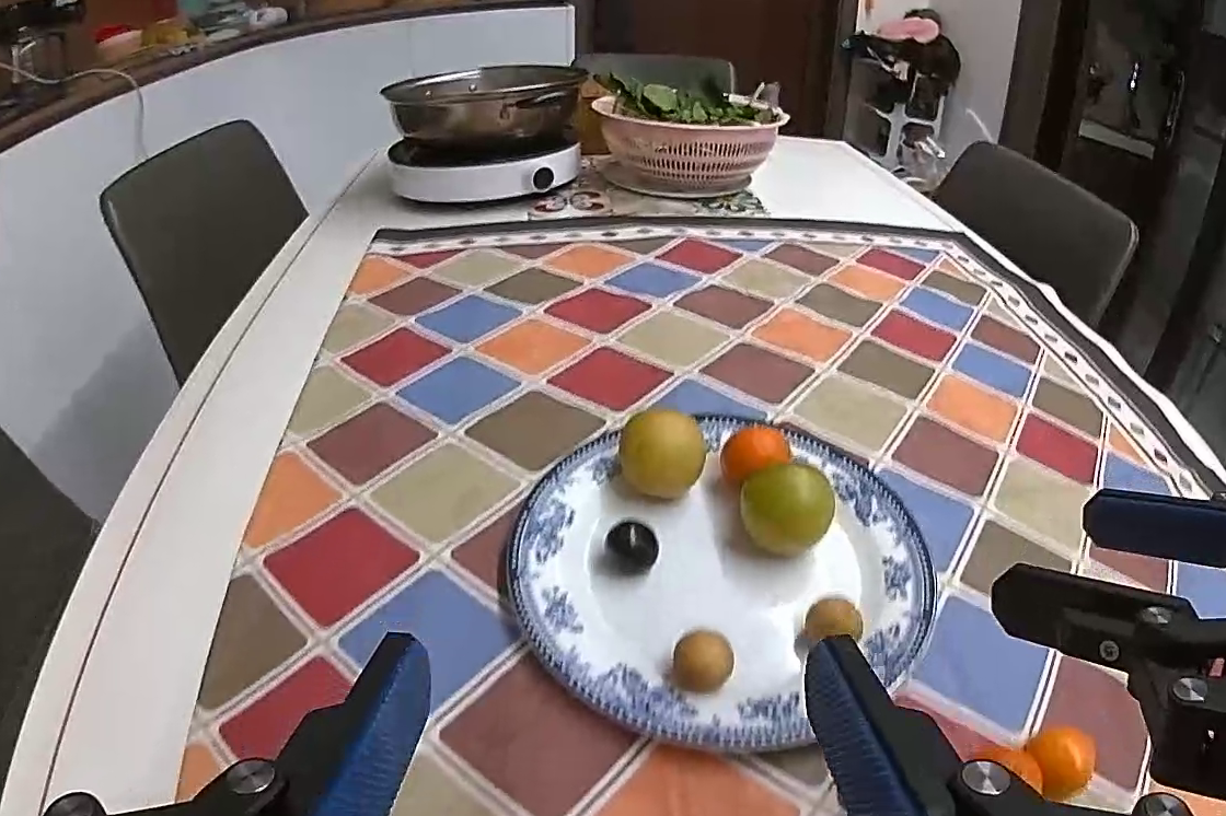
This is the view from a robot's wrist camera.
| the green fruit @ (786,501) real width | 0.05 m |
| the green fruit @ (786,501) distance from viewpoint | 0.32 m |
